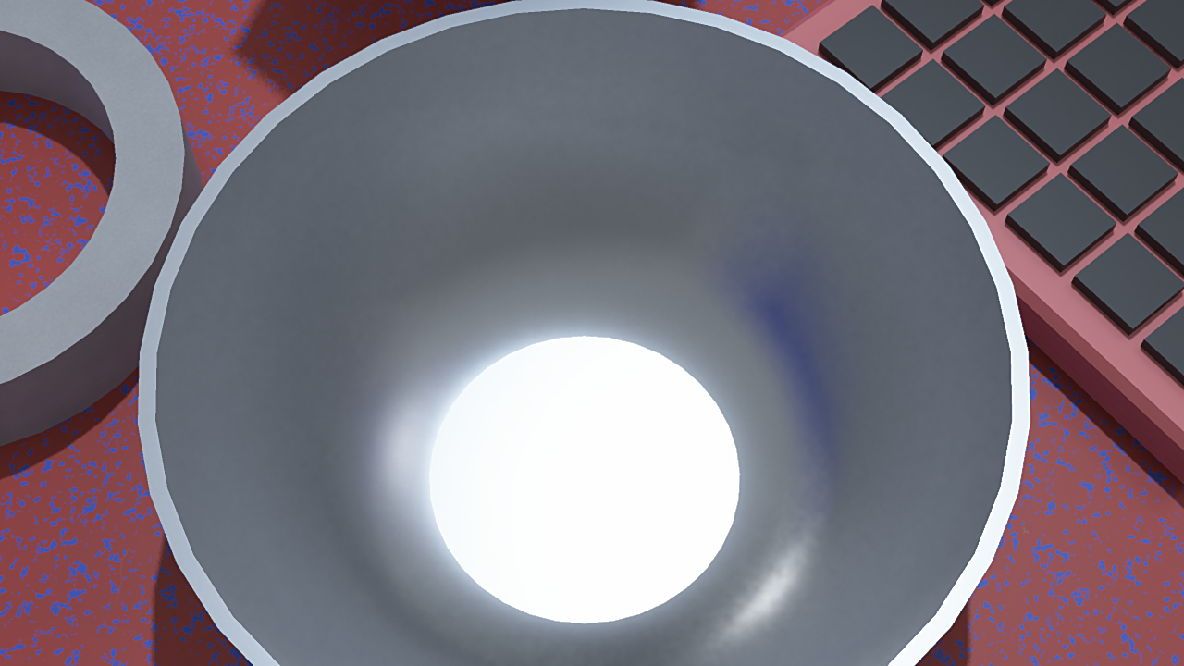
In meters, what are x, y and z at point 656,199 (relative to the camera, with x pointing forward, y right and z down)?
(0.379, 0.013, -0.028)

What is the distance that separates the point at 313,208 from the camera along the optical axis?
359 mm

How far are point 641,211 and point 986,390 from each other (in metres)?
0.087

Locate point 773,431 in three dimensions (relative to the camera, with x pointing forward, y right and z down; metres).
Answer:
(0.371, 0.037, 0.020)

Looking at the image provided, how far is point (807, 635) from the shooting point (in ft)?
1.105

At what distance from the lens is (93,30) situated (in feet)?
1.292

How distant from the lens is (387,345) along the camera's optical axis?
374 millimetres

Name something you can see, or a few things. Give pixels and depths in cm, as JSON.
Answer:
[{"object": "bowl", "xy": [584, 358], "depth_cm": 38.0}]

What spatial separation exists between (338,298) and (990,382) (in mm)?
129

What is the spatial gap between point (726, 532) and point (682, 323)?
0.046 metres

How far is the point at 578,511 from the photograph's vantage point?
1.197ft

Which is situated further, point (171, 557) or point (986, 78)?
point (986, 78)

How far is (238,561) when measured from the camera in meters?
0.323

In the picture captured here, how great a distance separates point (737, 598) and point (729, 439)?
0.113 ft

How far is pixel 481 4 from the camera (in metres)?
0.427

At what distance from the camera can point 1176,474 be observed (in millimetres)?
370

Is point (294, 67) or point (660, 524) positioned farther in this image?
point (294, 67)
